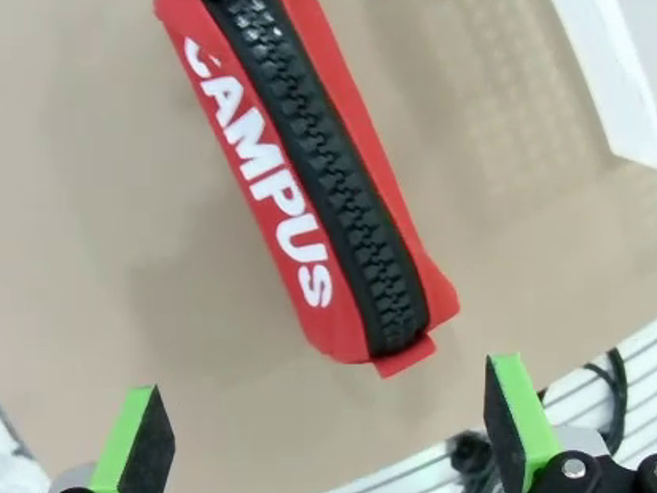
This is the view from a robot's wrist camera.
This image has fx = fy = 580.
range to the spot at (393,100) ... 314mm
range to the spot at (538,430) ... 113mm
range to the spot at (80,174) ... 309mm
range to the spot at (194,177) ... 315mm
